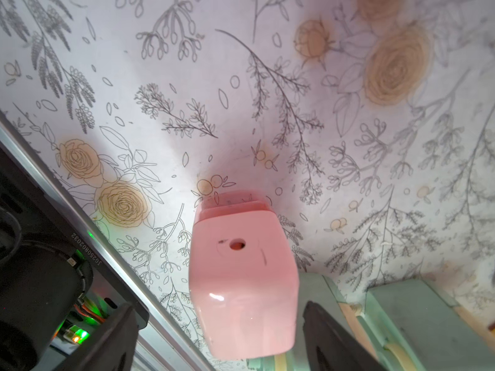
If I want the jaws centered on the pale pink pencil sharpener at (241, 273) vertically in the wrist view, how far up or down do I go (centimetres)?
1.3 cm up
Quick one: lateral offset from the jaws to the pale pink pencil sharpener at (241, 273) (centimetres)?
0.9 cm right
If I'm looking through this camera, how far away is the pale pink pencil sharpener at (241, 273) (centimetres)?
about 9.7 cm
